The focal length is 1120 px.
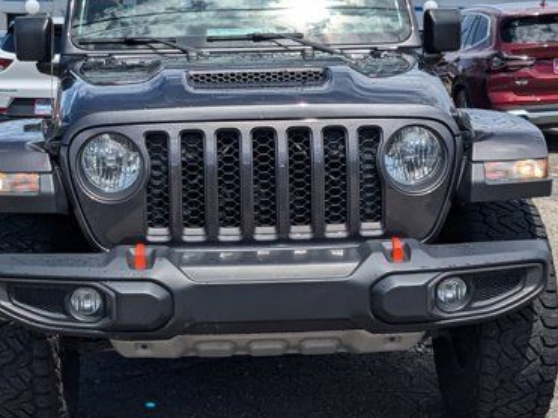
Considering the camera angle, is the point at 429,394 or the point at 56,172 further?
the point at 429,394

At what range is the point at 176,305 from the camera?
334cm

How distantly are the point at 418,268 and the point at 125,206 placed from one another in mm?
935

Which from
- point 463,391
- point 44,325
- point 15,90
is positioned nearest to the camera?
point 44,325

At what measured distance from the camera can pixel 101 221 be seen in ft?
11.7

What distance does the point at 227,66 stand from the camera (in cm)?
415

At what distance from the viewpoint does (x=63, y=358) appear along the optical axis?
4.00m

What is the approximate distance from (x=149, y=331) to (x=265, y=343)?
0.39m

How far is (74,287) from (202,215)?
1.56 feet

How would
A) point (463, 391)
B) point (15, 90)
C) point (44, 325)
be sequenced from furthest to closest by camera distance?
point (15, 90) → point (463, 391) → point (44, 325)

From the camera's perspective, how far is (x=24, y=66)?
11199 millimetres

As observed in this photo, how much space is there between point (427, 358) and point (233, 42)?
169 cm

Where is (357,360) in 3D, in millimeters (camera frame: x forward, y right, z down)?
(5137, 358, 693)

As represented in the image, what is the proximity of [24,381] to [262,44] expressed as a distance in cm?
179

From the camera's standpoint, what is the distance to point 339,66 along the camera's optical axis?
406 centimetres

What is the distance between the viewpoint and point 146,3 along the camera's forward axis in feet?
16.2

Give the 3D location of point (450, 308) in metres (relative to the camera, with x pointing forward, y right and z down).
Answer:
(3.49, 0.53, 0.31)

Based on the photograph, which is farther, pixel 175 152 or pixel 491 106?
pixel 491 106

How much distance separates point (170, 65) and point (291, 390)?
1.47 m

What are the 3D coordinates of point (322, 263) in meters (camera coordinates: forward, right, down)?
(3.39, 0.13, 0.17)

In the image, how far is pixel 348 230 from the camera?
3.60 metres

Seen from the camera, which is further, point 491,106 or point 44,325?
point 491,106

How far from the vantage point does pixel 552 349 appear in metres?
3.89
